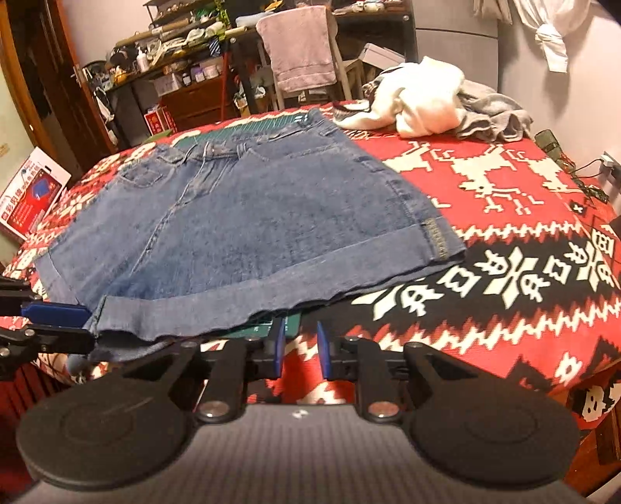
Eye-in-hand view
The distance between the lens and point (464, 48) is 40.9 inches.
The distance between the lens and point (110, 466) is 1.2 inches.
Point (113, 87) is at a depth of 61.1 inches.
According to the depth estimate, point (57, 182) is 48.2 inches from the camera.
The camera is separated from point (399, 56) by 48.3 inches.
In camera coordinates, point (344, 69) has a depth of 40.5 inches.
